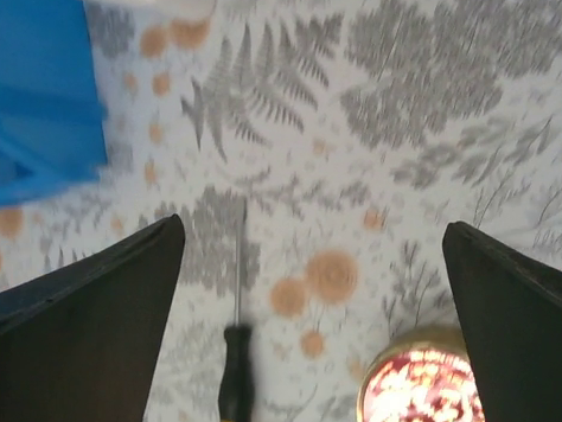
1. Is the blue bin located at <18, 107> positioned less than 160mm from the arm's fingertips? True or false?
false
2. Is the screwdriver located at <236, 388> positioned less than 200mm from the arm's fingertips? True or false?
false
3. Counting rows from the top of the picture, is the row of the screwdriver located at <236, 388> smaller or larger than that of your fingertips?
larger
